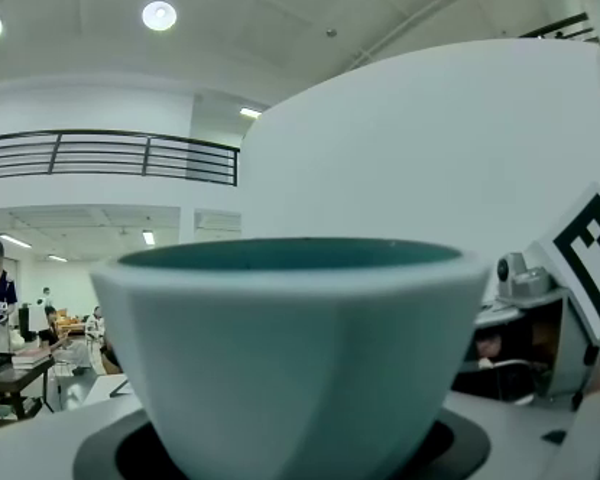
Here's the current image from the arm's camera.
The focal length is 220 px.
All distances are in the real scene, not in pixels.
**Question:** Calculate the distance from point (193, 237) to point (249, 233).
**Answer:** A straight line from point (193, 237) to point (249, 233) would be 0.86 m long.

**Question:** Give an estimate of the distance between point (343, 195) and point (375, 127).
**Answer:** The 3D distance between point (343, 195) and point (375, 127) comes to 0.56 m.

**Question:** Is point (193, 237) or is point (237, 208) the farther one from the camera?
**Answer:** Given point (193, 237) and point (237, 208), the farther one from the lens is point (237, 208).

**Question:** Is point (153, 232) more remote from the camera than point (375, 127)?
**Answer:** Yep

**Question:** Depth of point (139, 138) from the viewer?
**Answer:** From the lens, point (139, 138) is about 3.02 m away.

**Question:** Which is more close to camera, point (249, 233) or point (343, 195)?
**Answer:** Of point (249, 233) and point (343, 195), the shallower in depth is point (343, 195).

**Question:** How far apart, point to point, are point (237, 208) and point (139, 138)?
**Answer:** Measured in 3D, the distance from point (237, 208) to point (139, 138) is 2.09 m.

